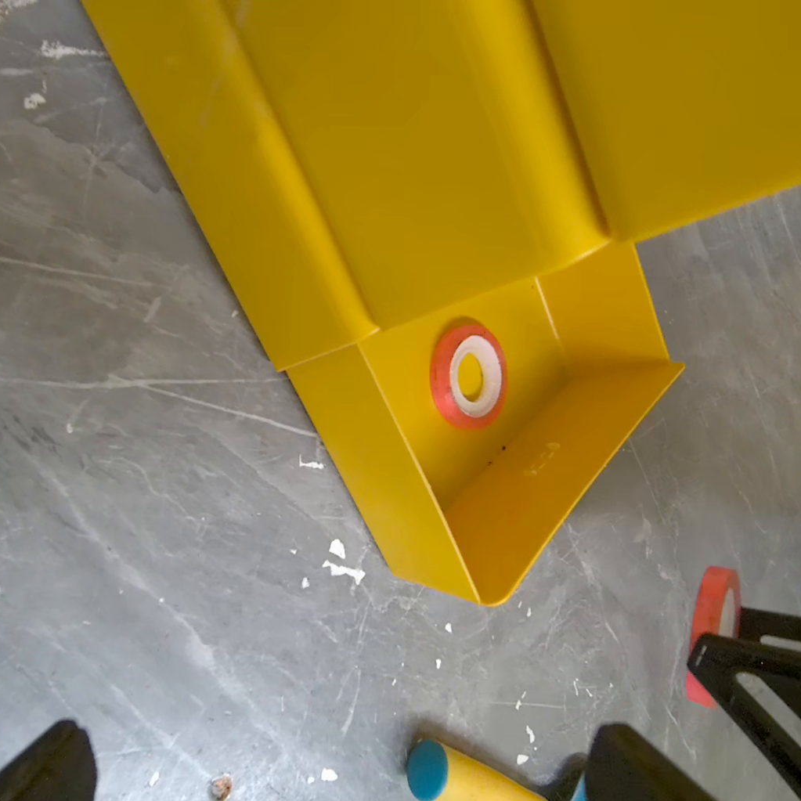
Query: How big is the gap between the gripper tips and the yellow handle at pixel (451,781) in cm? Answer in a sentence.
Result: The gap from the gripper tips to the yellow handle at pixel (451,781) is around 18.7 cm.
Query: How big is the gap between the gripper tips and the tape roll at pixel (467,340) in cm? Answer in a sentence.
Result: The gap from the gripper tips to the tape roll at pixel (467,340) is around 22.6 cm.
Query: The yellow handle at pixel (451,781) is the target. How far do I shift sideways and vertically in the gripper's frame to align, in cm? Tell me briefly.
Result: It's 5.6 cm to the right and 15.2 cm down.
